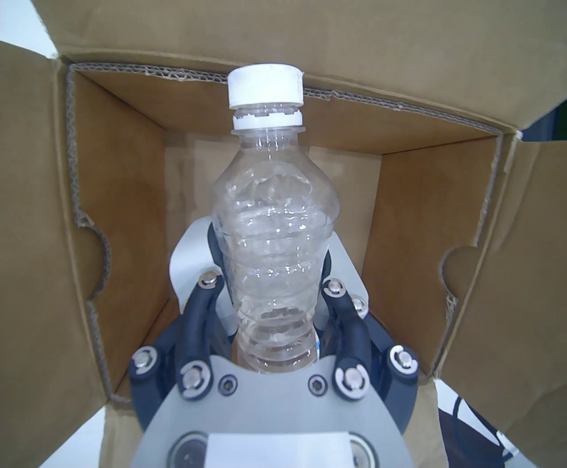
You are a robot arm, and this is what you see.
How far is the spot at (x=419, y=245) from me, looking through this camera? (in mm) 232mm
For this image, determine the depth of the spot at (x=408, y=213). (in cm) 24.6cm
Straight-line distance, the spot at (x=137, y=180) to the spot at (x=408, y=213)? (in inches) 11.4in
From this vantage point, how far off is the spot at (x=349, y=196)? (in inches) 11.8in
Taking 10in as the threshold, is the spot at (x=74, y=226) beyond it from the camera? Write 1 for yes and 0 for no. 0
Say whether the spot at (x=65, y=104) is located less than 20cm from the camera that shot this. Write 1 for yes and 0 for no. 1
